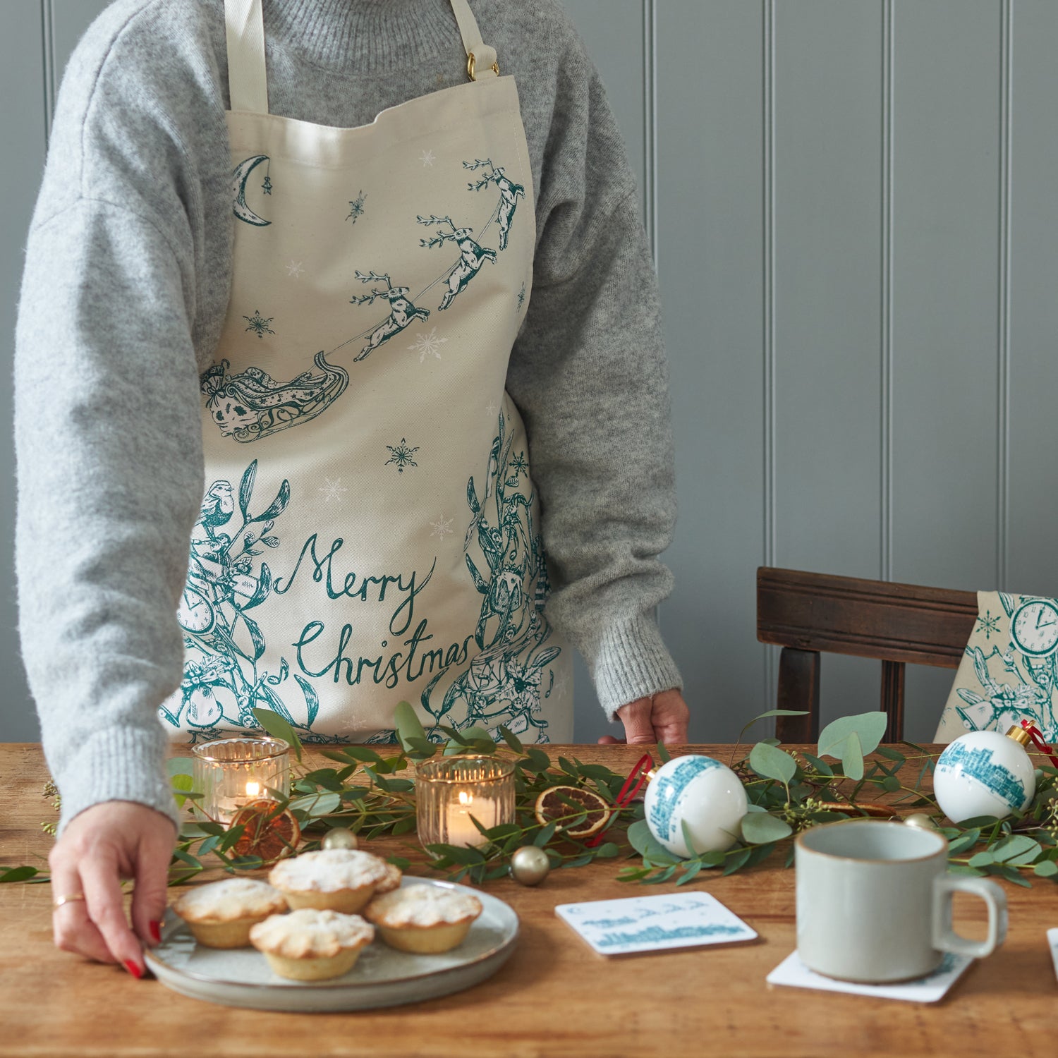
Question: Grasp planning: width of the white christmas bauble at x=695, y=804? Report lengths in cm. Roughly is fine.
Answer: Roughly 7 centimeters.

Question: The grey ceramic plate at x=346, y=989 — how long is it? Report lengths in cm. Roughly is fine.
Answer: Roughly 21 centimeters.

Question: Estimate the ceramic mug at x=882, y=901's real width, not how big it looks in the image. Report lengths in cm. Roughly is fine.
Answer: Roughly 12 centimeters.

Question: What's the span of the sweater sleeve at x=104, y=429 along its longest direction? Report lengths in cm. Roughly is fine.
Answer: Roughly 55 centimeters.

